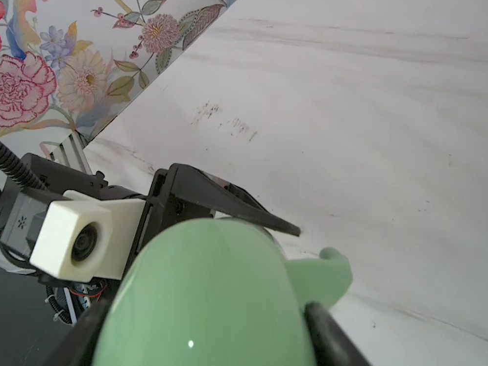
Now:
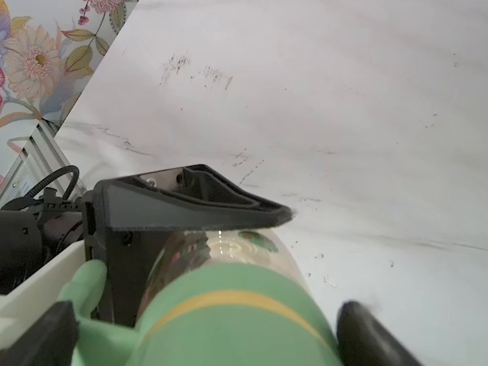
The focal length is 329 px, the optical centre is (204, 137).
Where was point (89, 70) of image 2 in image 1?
[127, 98]
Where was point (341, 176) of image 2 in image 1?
[339, 237]
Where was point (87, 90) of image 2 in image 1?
[123, 115]
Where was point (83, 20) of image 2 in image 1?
[134, 55]
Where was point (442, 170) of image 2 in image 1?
[427, 249]
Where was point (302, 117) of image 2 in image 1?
[313, 179]
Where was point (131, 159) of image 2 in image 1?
hidden
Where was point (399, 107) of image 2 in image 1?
[398, 188]
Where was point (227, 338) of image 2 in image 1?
moved
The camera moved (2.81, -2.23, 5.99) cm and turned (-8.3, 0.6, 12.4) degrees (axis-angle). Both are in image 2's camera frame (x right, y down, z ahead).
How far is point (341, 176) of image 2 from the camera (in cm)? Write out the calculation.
Same point in image 1: (339, 237)
Lens distortion: small, but non-square pixels can throw off triangulation
Depth ~ 36.5 cm
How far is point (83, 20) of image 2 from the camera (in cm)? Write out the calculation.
Same point in image 1: (134, 55)
Lens distortion: small, but non-square pixels can throw off triangulation
Depth ~ 64.5 cm
